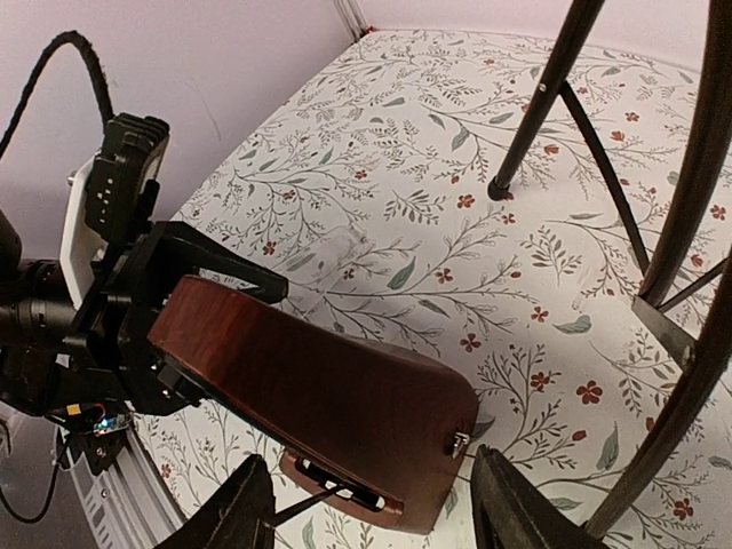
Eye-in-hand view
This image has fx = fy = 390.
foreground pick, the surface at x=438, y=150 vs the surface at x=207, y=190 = The surface at x=438, y=150.
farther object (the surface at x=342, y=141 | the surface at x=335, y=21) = The surface at x=335, y=21.
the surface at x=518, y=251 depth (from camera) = 11.7 inches.
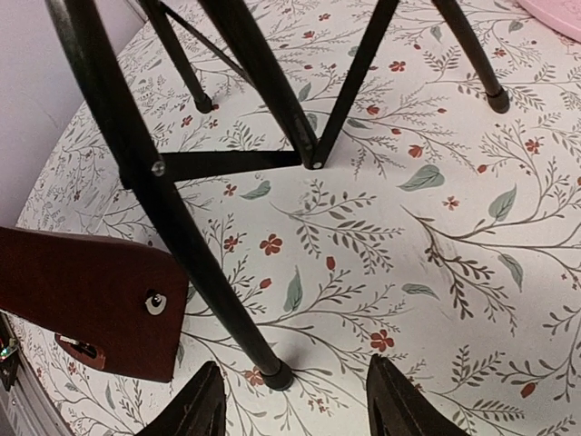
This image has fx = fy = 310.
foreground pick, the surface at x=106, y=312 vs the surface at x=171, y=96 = The surface at x=106, y=312.
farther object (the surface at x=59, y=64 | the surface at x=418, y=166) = The surface at x=59, y=64.
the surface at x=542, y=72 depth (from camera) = 7.9 inches.
